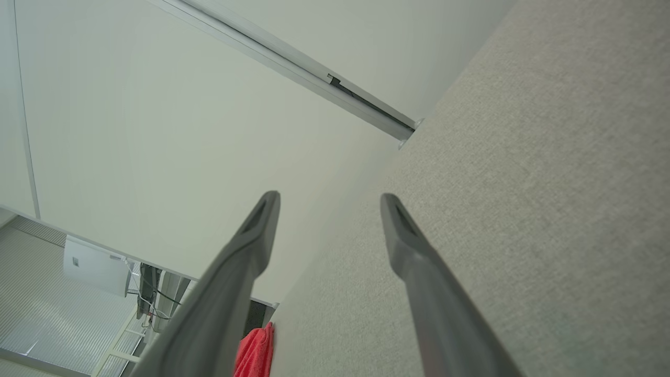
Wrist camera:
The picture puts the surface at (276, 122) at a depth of 68.0 cm.
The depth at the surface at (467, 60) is 56.4 cm.
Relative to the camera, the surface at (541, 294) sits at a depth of 14.1 cm.
